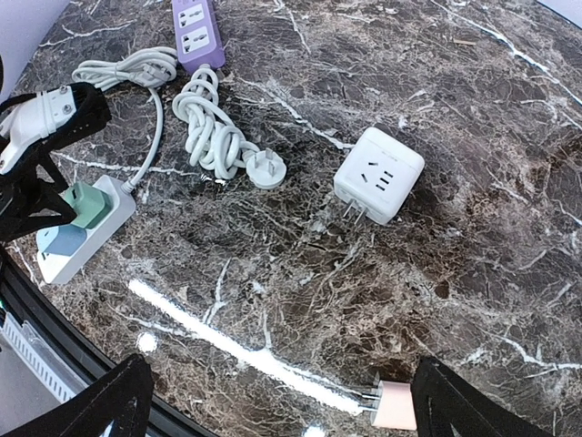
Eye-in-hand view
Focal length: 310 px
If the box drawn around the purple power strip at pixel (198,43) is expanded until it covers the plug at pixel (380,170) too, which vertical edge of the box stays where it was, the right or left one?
left

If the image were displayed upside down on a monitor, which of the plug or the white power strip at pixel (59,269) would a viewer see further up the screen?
the white power strip

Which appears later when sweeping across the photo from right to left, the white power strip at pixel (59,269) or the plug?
the white power strip

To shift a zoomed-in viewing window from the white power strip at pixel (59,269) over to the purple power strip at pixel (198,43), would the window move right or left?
right

